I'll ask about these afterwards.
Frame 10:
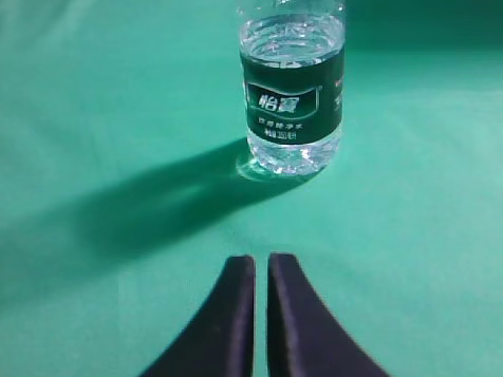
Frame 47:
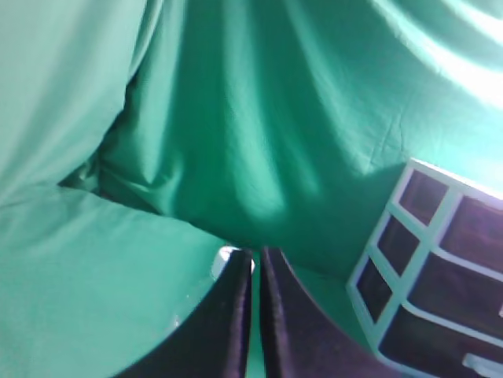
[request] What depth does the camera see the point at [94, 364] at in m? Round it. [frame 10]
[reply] approximately 0.25 meters
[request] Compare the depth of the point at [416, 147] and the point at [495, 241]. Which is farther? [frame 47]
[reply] the point at [416, 147]
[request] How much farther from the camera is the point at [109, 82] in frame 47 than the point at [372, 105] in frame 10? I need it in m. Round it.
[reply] 0.25 meters
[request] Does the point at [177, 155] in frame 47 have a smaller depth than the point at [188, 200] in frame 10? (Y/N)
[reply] N
